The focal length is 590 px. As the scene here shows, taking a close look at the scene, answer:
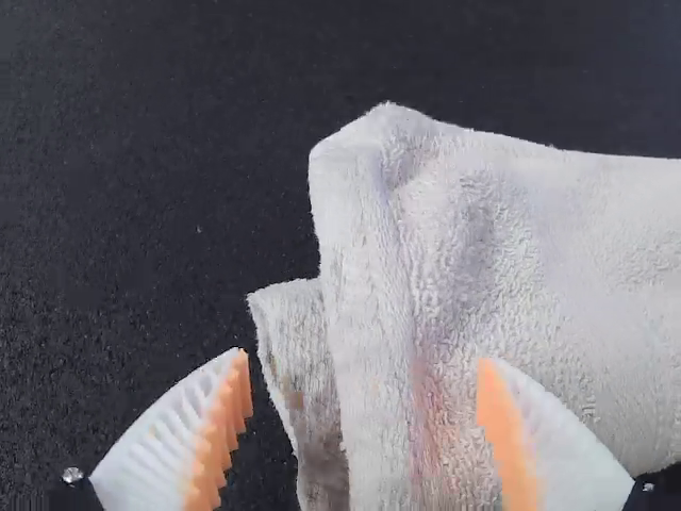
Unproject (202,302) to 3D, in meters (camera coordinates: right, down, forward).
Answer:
(-0.044, 0.010, 0.153)

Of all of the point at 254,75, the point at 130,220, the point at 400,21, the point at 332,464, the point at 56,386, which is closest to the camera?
the point at 332,464

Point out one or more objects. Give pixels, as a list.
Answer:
- towel (468, 245)

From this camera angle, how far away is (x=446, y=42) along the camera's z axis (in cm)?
21.0

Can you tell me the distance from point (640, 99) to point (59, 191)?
22.7cm

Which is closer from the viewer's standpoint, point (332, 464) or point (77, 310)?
point (332, 464)

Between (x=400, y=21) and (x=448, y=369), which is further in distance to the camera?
(x=400, y=21)

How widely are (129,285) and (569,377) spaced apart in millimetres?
118

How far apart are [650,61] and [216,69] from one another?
0.196 metres

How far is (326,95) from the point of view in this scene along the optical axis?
189mm

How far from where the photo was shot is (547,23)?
8.97 inches

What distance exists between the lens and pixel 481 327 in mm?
131

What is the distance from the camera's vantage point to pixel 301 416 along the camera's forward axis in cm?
11.4

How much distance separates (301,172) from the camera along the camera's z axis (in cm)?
17.4

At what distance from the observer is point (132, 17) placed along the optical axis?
0.637 feet

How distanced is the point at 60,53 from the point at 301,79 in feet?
0.322

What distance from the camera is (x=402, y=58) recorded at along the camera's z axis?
0.662 feet

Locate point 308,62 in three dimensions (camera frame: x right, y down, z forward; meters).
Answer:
(-0.021, -0.071, 0.194)
